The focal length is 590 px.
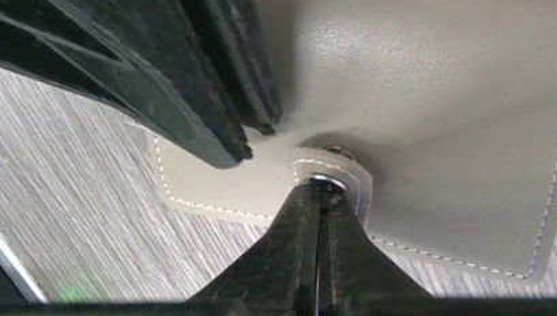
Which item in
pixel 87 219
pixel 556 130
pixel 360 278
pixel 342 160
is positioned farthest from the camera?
pixel 87 219

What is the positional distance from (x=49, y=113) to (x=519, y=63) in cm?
15.6

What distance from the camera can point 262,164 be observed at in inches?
5.86

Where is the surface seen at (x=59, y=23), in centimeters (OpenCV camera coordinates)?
(-3.7, -2.3, 10.2)

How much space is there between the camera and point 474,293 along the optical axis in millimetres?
186

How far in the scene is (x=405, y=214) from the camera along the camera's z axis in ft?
0.454

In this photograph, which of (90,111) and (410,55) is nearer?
(410,55)

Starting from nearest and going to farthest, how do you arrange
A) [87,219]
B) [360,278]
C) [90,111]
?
1. [360,278]
2. [90,111]
3. [87,219]

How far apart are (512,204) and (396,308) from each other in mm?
101

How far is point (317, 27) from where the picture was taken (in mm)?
128

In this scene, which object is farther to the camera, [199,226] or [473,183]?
[199,226]

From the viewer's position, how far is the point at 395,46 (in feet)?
0.402

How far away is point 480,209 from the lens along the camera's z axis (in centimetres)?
12.9

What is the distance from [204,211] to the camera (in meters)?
0.166

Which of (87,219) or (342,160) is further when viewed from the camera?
(87,219)

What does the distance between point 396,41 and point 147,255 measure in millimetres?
141

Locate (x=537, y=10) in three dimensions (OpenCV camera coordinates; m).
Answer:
(0.051, -0.029, 0.111)

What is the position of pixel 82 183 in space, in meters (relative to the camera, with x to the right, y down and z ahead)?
(-0.070, 0.009, 0.219)

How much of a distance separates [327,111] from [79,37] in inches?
2.19

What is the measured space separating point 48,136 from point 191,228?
0.059m

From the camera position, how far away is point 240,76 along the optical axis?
120 mm

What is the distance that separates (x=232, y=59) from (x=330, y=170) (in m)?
0.036

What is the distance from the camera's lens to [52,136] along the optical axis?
8.34 inches
